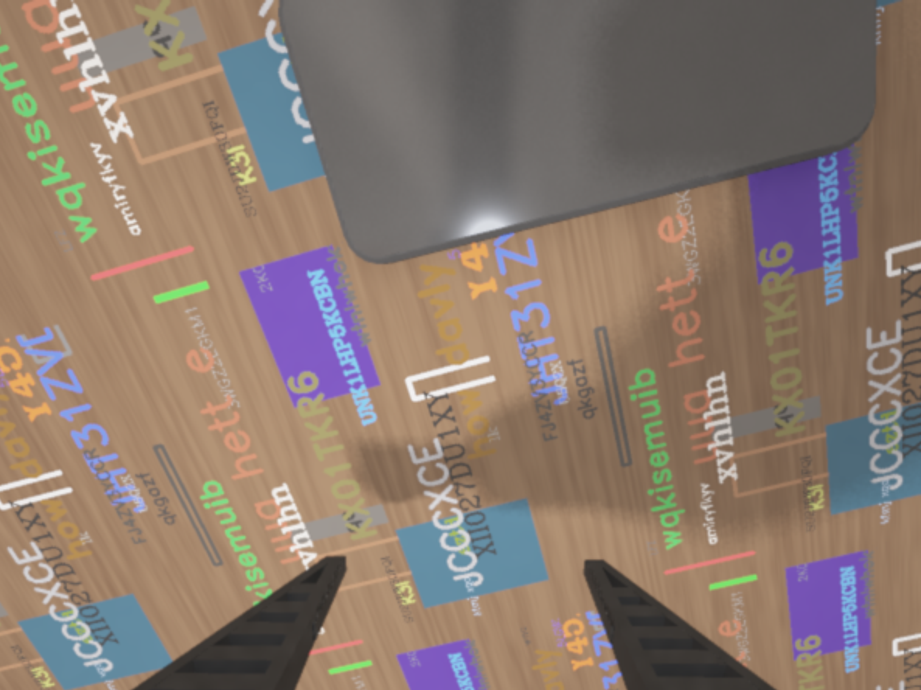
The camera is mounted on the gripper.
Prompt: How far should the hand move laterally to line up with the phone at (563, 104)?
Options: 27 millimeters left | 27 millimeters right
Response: 27 millimeters right

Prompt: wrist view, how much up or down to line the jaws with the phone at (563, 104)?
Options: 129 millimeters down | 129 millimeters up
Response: 129 millimeters up

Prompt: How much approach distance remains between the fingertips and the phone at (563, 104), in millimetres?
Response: 15 millimeters

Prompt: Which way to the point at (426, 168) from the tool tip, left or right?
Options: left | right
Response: left

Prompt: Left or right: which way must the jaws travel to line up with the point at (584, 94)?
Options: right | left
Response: right

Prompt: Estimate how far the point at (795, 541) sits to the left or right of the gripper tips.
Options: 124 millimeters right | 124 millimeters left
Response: 124 millimeters right

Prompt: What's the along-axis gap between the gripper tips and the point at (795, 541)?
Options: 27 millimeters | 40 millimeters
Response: 27 millimeters

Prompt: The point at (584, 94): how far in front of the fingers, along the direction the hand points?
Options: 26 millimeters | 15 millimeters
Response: 15 millimeters

